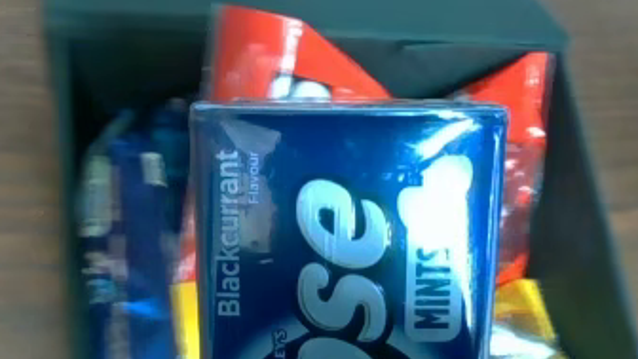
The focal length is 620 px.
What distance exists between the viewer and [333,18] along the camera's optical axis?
0.740ft

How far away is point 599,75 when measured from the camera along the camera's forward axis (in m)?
0.374

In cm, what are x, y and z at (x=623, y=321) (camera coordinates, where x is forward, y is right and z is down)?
(22.9, 11.6, 5.4)

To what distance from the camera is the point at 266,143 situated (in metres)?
0.073

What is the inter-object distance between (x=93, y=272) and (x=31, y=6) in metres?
0.148

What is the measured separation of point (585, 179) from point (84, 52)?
19.2cm

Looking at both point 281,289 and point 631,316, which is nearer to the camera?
point 281,289

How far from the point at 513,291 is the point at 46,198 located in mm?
198

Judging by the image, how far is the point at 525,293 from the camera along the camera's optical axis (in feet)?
0.872

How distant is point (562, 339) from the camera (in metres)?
0.257

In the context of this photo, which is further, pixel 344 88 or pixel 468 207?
pixel 344 88

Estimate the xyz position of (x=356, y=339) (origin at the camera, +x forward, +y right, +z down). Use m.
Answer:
(0.074, 0.005, 0.019)

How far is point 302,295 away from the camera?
7.4 cm

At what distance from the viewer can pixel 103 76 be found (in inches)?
8.03

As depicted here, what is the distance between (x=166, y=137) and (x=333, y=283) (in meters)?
0.142

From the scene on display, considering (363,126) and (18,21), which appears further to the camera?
(18,21)

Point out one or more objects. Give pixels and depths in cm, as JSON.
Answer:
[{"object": "container", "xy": [599, 276], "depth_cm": 24.0}, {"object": "blue mint pack", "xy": [342, 312], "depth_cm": 7.4}]

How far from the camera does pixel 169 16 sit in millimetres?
201
